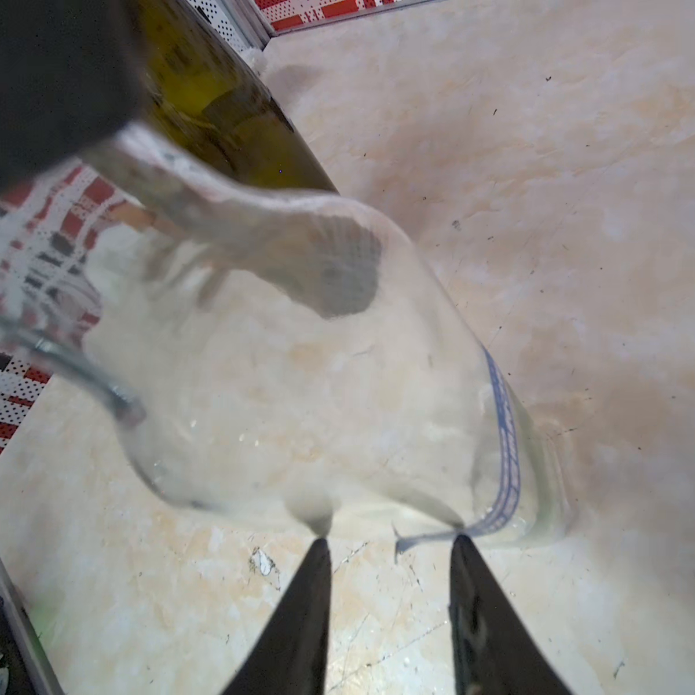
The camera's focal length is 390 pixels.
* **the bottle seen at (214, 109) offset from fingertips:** 9 cm left / 10 cm up / 16 cm forward.
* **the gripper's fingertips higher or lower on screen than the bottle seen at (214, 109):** Lower.
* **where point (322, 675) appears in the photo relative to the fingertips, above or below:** Below.
